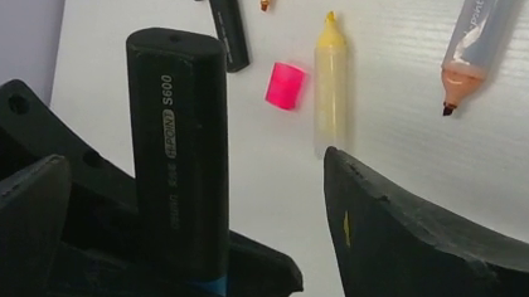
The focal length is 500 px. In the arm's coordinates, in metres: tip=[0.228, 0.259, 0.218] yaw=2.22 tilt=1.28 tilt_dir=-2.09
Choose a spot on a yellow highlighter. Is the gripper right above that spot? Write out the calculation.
Yellow highlighter: at (331, 44)
Spot straight below the gripper: (486, 178)
Offset right in the image ~ -0.083 m
Offset up in the image ~ 0.093 m
Image right, in the arm's axes = (cos(yaw), sin(yaw)) = (cos(2.22), sin(2.22)) = (-0.605, 0.797)
Image up, in the arm's axes = (-sin(yaw), cos(yaw)) = (-0.797, -0.605)
Move = offset right * image right + offset up * image up = -0.083 * (-0.605, 0.797) + 0.093 * (-0.797, -0.605) = (-0.024, -0.122) m
Target = tip + move = (0.228, 0.259) + (-0.024, -0.122) = (0.204, 0.137) m
Length of the move = sqrt((-0.024)**2 + (-0.122)**2) = 0.124 m
Lined up (within 0.02 m)? 0.124 >= 0.02, so no
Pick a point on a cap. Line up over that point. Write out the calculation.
Cap: at (287, 79)
Spot straight below the gripper: (486, 178)
Offset right in the image ~ -0.127 m
Offset up in the image ~ 0.078 m
Image right, in the arm's axes = (cos(yaw), sin(yaw)) = (cos(2.22), sin(2.22)) = (-0.605, 0.797)
Image up, in the arm's axes = (-sin(yaw), cos(yaw)) = (-0.797, -0.605)
Move = offset right * image right + offset up * image up = -0.127 * (-0.605, 0.797) + 0.078 * (-0.797, -0.605) = (0.015, -0.148) m
Target = tip + move = (0.228, 0.259) + (0.015, -0.148) = (0.243, 0.111) m
Length of the move = sqrt(0.015**2 + (-0.148)**2) = 0.149 m
Already lined up (within 0.02 m)? 0.149 >= 0.02, so no
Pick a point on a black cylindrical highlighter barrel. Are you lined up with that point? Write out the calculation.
Black cylindrical highlighter barrel: at (226, 8)
Spot straight below the gripper: (486, 178)
Offset right in the image ~ -0.186 m
Offset up in the image ~ 0.151 m
Image right, in the arm's axes = (cos(yaw), sin(yaw)) = (cos(2.22), sin(2.22)) = (-0.605, 0.797)
Image up, in the arm's axes = (-sin(yaw), cos(yaw)) = (-0.797, -0.605)
Move = offset right * image right + offset up * image up = -0.186 * (-0.605, 0.797) + 0.151 * (-0.797, -0.605) = (-0.008, -0.240) m
Target = tip + move = (0.228, 0.259) + (-0.008, -0.240) = (0.220, 0.019) m
Length of the move = sqrt((-0.008)**2 + (-0.240)**2) = 0.240 m
Lined up (within 0.02 m)? 0.240 >= 0.02, so no
